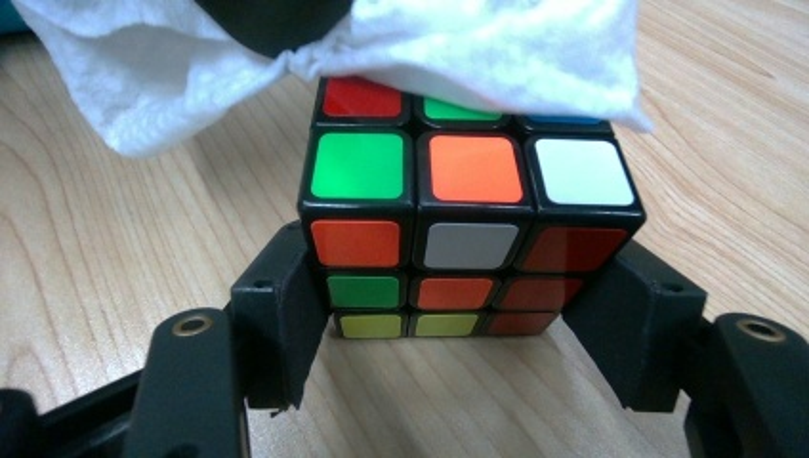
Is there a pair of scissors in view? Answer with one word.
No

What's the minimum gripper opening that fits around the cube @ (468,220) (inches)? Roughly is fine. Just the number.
2

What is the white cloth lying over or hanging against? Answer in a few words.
The top of the puzzle cube

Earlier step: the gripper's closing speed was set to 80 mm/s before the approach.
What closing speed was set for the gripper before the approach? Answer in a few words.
80 mm/s

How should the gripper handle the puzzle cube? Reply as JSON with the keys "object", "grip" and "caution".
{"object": "puzzle cube", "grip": "hold it by two opposite sides with gentle, even pressure", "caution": "avoid twisting its layers"}

